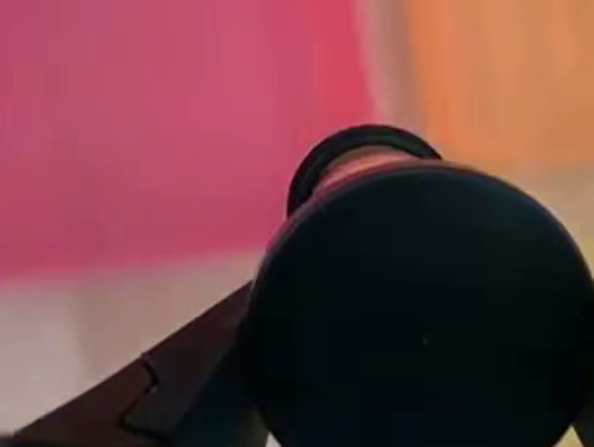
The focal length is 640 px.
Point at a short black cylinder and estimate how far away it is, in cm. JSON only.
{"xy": [417, 333], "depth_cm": 8.5}
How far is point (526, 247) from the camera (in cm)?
8.5
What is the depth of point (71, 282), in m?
0.25
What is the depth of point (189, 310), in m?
0.26
